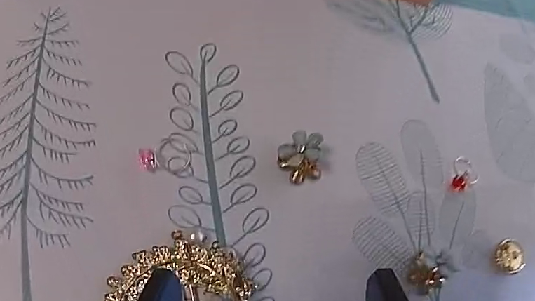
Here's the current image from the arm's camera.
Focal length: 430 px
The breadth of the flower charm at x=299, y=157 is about 20 mm.
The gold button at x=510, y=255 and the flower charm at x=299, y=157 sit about 123 mm from each other.
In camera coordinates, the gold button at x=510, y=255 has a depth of 198 mm.
